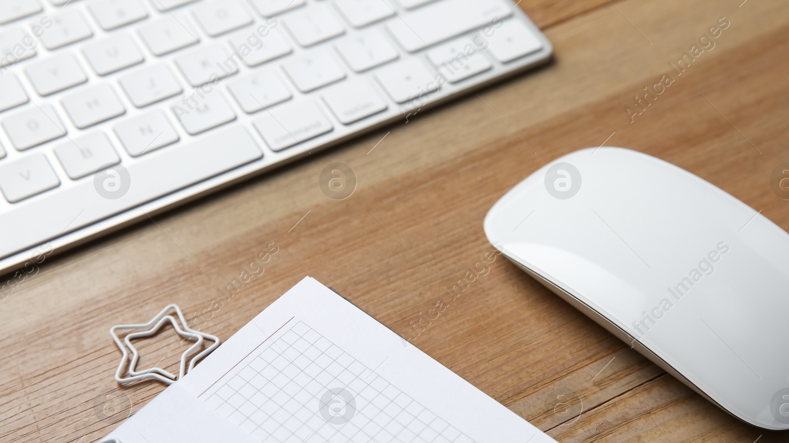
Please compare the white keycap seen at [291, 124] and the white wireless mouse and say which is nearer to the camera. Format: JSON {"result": "white wireless mouse"}
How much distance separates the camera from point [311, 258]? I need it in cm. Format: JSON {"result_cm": 27.6}
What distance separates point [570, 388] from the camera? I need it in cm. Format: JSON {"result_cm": 25.4}
